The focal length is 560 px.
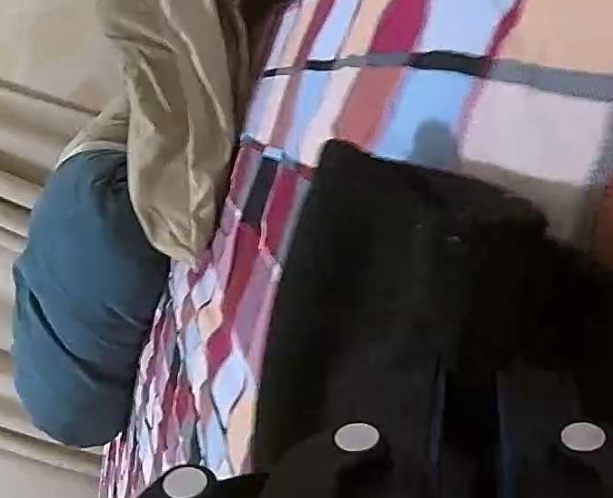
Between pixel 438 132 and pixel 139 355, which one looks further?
pixel 139 355

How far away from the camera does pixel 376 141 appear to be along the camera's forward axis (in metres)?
0.232

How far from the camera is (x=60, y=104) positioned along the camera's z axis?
1502 millimetres

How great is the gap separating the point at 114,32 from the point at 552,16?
49.4 centimetres

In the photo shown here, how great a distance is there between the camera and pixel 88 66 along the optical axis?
4.903 feet

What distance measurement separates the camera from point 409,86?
217mm

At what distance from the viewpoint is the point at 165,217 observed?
0.577 metres

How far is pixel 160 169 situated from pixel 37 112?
116.6 cm

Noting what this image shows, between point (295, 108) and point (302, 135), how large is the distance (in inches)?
1.81

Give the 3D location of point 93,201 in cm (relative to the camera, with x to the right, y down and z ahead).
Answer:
(-33.7, -6.4, 82.4)

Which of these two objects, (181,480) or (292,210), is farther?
(292,210)

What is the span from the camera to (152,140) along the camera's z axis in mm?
552

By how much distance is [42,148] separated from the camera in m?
1.505

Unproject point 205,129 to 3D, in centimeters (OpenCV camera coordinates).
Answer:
(-10.6, -11.6, 55.4)

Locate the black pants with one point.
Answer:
(434, 257)

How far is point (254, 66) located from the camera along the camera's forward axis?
22.91 inches

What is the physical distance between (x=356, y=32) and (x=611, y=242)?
232mm
